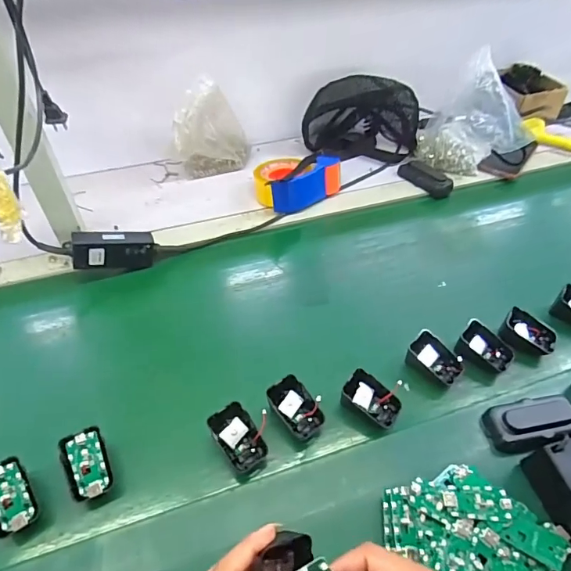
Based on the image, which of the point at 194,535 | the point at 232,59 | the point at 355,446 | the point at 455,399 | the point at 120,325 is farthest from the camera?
the point at 232,59

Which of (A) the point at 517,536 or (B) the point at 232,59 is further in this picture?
(B) the point at 232,59

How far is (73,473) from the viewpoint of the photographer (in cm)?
45.1

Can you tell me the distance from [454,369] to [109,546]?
1.403 feet

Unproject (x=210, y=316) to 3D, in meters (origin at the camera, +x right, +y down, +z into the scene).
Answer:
(-0.121, 0.050, 0.696)

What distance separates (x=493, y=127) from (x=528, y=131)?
0.832 feet

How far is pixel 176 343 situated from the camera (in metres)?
0.688

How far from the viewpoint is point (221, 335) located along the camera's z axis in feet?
2.257

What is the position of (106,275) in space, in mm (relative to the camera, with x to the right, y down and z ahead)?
(-293, -16, 712)

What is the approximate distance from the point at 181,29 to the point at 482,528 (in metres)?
0.981

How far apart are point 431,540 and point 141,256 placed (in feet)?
1.735

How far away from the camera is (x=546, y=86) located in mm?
986

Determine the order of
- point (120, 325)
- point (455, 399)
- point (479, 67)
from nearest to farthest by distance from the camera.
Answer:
point (455, 399) → point (120, 325) → point (479, 67)

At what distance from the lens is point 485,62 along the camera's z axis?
0.762 meters

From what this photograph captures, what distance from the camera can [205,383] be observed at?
2.211ft

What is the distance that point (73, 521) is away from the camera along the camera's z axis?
0.446 metres

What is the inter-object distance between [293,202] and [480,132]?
0.371 metres

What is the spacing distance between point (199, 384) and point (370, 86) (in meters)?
0.649

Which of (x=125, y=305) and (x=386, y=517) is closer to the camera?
(x=386, y=517)

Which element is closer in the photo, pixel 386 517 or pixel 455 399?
pixel 386 517

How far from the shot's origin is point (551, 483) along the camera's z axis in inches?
17.26

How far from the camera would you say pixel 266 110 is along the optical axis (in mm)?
1040

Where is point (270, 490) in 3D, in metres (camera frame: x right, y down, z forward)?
(-0.016, 0.214, 0.451)
